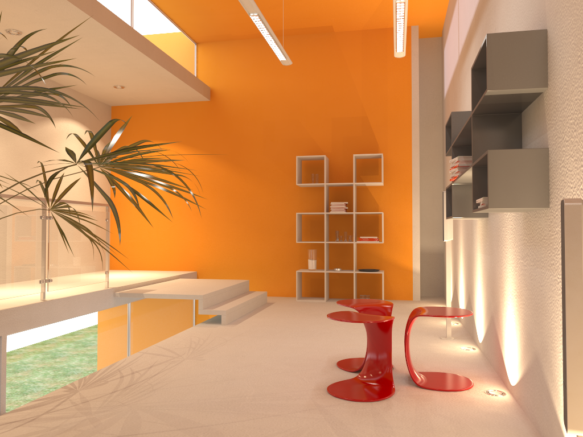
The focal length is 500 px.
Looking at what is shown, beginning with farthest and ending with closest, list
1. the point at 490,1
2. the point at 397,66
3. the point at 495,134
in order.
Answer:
the point at 397,66 → the point at 490,1 → the point at 495,134

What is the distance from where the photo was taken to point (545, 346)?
2279 millimetres

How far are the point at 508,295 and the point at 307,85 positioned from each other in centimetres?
510

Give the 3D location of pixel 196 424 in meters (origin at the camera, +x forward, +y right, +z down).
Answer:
(2.50, -0.47, 1.02)

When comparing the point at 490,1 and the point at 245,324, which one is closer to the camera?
the point at 490,1

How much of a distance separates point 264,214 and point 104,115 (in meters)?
2.97

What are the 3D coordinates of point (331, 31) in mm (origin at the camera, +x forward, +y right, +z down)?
(7285, 571, -2707)

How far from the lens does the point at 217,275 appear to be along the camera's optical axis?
7597mm

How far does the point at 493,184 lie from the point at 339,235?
4752mm

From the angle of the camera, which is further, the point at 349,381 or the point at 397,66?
the point at 397,66

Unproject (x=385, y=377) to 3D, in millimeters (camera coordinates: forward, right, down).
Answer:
(3093, 574, 975)

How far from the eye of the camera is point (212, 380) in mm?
3234

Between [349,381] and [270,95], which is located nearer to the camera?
[349,381]

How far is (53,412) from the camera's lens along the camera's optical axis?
8.73 feet

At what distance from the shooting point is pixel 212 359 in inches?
148

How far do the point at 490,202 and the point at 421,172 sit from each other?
17.7 ft

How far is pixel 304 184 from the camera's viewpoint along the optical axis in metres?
6.95

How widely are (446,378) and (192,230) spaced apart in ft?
17.0

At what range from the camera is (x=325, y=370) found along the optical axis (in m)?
3.46

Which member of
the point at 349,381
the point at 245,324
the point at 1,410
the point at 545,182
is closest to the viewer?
the point at 545,182

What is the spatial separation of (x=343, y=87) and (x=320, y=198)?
163 cm

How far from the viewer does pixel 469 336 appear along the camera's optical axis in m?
4.62

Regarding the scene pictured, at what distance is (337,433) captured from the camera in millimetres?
2386
